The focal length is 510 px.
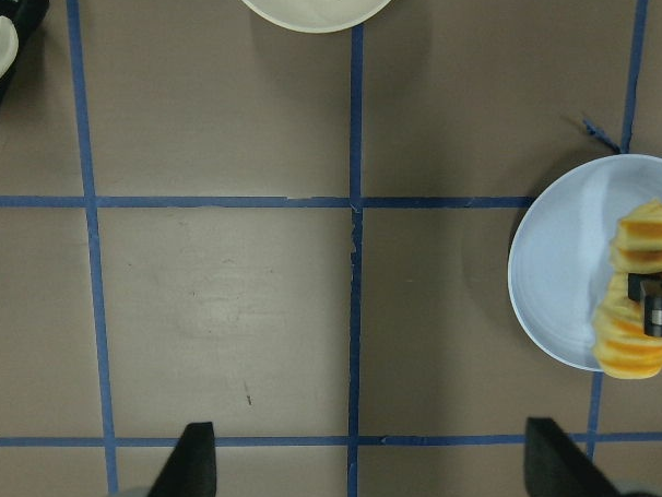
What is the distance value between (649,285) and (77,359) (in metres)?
0.49

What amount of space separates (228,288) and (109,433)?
7.52 inches

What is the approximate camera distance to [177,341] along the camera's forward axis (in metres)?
0.48

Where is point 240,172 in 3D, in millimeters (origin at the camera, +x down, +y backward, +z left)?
(-69, -454, 81)

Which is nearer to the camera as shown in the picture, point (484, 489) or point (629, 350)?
point (629, 350)

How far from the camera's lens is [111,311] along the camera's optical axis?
474 millimetres

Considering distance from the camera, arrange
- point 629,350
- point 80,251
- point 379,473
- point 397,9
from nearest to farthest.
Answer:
point 629,350 < point 397,9 < point 80,251 < point 379,473

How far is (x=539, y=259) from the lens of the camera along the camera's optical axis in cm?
47.4

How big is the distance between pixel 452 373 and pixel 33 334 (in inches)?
15.87

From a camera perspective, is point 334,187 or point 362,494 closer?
point 334,187

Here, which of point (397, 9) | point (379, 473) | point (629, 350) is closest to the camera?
point (629, 350)

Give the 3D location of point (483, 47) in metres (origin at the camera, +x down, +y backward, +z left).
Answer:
(-0.174, -0.440, -0.132)

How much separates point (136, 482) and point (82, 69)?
1.305ft

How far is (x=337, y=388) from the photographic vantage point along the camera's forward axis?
49.6cm

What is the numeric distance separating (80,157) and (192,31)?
149mm

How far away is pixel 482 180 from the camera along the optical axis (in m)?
0.46

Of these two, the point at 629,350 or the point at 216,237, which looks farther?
the point at 216,237

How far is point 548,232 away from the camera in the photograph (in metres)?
0.47

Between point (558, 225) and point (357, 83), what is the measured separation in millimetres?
225

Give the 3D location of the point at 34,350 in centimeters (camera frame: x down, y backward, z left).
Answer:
(9.7, -47.9, 28.2)

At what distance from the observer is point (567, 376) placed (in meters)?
0.50

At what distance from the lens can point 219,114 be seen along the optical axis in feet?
1.46

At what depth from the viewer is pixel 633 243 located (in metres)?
0.41
